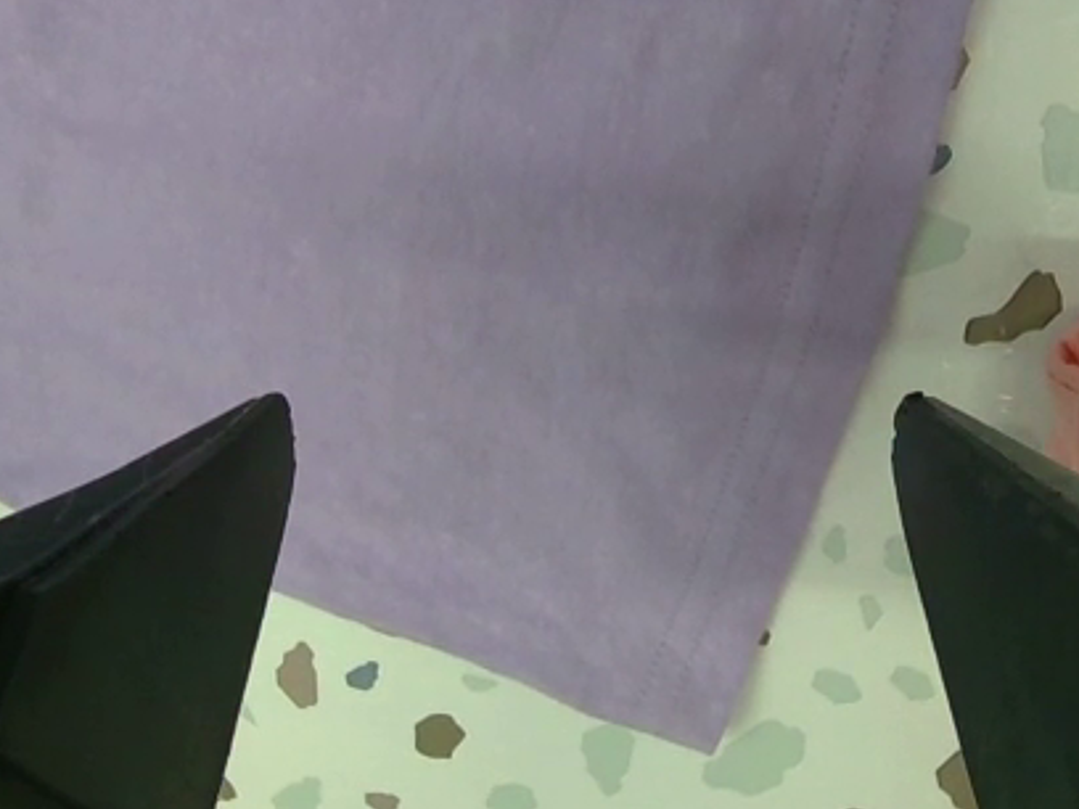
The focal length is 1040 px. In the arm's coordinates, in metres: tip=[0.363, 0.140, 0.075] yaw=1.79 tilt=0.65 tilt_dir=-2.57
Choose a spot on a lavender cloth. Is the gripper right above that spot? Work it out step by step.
Lavender cloth: pixel (424, 40)
Where the gripper would land: (675, 303)
Offset right in the picture: about -0.050 m
Offset up in the picture: about 0.051 m
Picture right, in the arm's axes = (cos(yaw), sin(yaw)) = (cos(1.79), sin(1.79)) = (-0.217, 0.976)
Picture up, in the arm's axes = (-sin(yaw), cos(yaw)) = (-0.976, -0.217)
Move = offset right * picture right + offset up * picture up = -0.050 * (-0.217, 0.976) + 0.051 * (-0.976, -0.217) = (-0.039, -0.060) m
New position = tip + move = (0.363, 0.140) + (-0.039, -0.060) = (0.324, 0.080) m
Length of the move = sqrt((-0.039)^2 + (-0.060)^2) = 0.072 m
Lined up (within 0.02 m)? 0.072 >= 0.02, so no
